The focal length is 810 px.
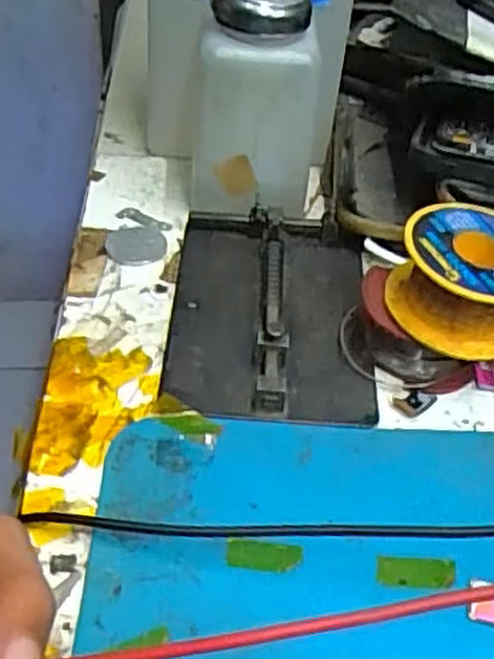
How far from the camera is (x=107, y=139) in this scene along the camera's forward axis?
440 millimetres

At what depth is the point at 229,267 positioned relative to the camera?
1.166 feet

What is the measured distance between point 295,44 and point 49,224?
4.484 feet

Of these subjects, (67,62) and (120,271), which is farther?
(67,62)

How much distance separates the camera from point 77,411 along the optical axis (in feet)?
0.944

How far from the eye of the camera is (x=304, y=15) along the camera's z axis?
0.331 m

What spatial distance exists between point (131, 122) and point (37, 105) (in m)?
1.132

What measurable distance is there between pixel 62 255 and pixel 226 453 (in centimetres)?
145.1

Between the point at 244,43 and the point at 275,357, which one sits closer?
the point at 275,357

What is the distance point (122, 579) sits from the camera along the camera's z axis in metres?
0.239

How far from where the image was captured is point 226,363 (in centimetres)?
30.8

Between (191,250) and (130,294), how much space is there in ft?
0.135

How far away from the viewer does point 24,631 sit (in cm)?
12.9

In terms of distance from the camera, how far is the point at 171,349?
31.1 cm

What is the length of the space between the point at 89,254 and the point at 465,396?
17.0 cm

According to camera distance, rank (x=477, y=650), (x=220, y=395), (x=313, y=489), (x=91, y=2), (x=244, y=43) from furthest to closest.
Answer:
(x=91, y=2) → (x=244, y=43) → (x=220, y=395) → (x=313, y=489) → (x=477, y=650)

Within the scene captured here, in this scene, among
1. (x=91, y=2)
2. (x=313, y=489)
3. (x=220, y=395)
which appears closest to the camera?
(x=313, y=489)

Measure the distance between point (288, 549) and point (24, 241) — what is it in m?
1.496

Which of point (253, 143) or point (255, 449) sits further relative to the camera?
point (253, 143)

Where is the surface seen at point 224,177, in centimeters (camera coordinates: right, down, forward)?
(-1.0, -6.8, 36.3)

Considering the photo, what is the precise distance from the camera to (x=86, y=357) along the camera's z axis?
30.9 centimetres

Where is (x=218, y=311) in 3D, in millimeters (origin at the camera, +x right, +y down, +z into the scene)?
(-11, -8, 332)

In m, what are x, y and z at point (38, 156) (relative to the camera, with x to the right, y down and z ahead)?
(-0.396, -0.329, 1.553)
